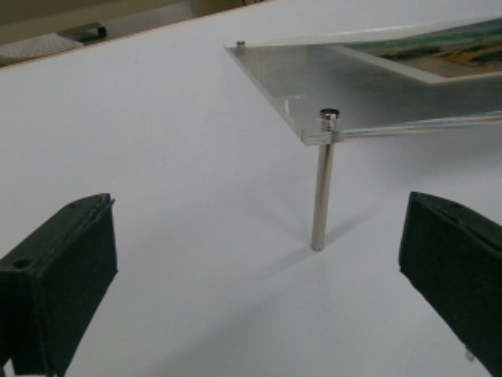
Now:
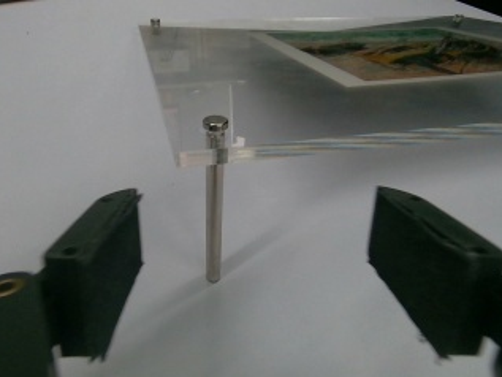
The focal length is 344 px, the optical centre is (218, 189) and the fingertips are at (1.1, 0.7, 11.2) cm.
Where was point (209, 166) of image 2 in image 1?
[324, 145]
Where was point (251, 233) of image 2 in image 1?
[347, 212]
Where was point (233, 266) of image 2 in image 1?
[334, 238]
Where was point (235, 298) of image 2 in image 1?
[338, 263]
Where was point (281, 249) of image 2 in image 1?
[376, 225]
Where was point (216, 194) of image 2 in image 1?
[326, 170]
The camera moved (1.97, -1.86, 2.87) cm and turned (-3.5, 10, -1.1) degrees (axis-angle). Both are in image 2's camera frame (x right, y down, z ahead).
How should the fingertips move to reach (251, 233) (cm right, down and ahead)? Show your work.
In image 1: (347, 212)
Lens distortion: small
Corrected for the turn = (347, 212) rotated by (3.5, -10, 1.1) degrees = (282, 192)
Disparity in y = 192 − 233 = -41 px
Pixels from centre = 192 − 189 = 3 px
Depth = (focal length × move down − pixels from centre × move ahead) / disparity = (344 × (-1.86) − 3 × 2.87) / (-41) = (-639.84 − 8.61) / (-41) = -648.45 / (-41) = 15.8 cm
Right of the camera = (x − centre x) × depth / focal length = (251 − 218) × 15.8 / 344 = 1.5 cm
Down from the camera = (y − centre y) × depth / focal length = (233 − 189) × 15.8 / 344 = 2.0 cm
From the fingertips = (right, down, depth) − fingertips = (1.5, 2.0, 15.8) − (1.1, 0.7, 11.2) = (0.4, 1.3, 4.6) cm
Between the fingers? no
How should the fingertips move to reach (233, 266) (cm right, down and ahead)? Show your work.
In image 1: (334, 238)
Lens distortion: small
Corrected for the turn = (334, 238) rotated by (3.5, -10, 1.1) degrees = (269, 217)
Disparity in y = 217 − 266 = -49 px
Pixels from centre = 217 − 189 = 28 px
Depth = (focal length × move down − pixels from centre × move ahead) / disparity = (344 × (-1.86) − 28 × 2.87) / (-49) = (-639.84 − 80.36) / (-49) = -720.2 / (-49) = 14.7 cm
Right of the camera = (x − centre x) × depth / focal length = (233 − 218) × 14.7 / 344 = 0.6 cm
Down from the camera = (y − centre y) × depth / focal length = (266 − 189) × 14.7 / 344 = 3.3 cm
From the fingertips = (right, down, depth) − fingertips = (0.6, 3.3, 14.7) − (1.1, 0.7, 11.2) = (-0.5, 2.6, 3.5) cm
Between the fingers? no
